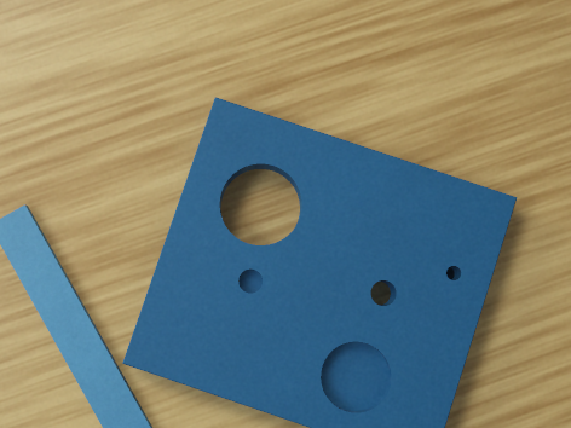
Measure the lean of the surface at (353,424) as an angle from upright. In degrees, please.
90

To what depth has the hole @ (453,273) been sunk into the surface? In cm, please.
1.2

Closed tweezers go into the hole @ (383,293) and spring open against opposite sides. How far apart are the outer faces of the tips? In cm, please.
1.3

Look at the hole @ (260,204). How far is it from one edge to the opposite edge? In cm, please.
4.3

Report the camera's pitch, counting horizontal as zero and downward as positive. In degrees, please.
83

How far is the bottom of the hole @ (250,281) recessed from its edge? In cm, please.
0.5

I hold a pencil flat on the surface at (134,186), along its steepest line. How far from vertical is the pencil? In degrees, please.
90

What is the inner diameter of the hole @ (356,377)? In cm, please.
3.6

